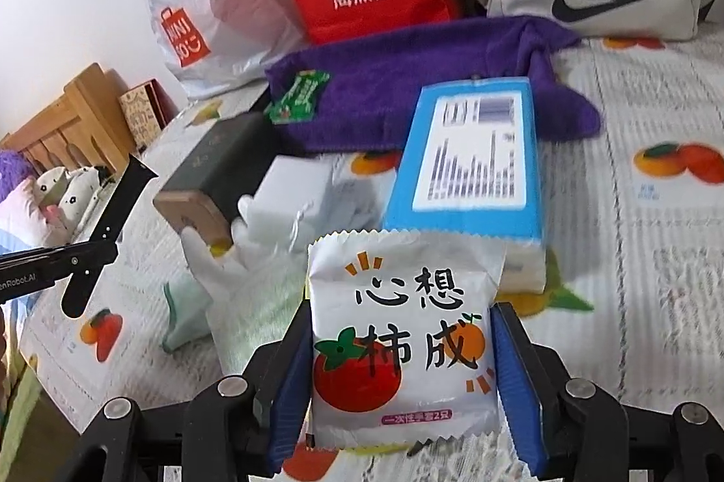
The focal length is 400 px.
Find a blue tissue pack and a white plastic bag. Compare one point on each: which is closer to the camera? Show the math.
Blue tissue pack: pixel (469, 172), depth ~ 23.5 cm
White plastic bag: pixel (219, 28), depth ~ 49.6 cm
Compare the depths: 23.5 < 49.6
Closer to the camera: blue tissue pack
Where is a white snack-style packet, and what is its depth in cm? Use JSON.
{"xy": [403, 369], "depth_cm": 9.5}
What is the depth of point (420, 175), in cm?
24.5
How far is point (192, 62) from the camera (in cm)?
54.2
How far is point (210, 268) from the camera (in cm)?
26.8
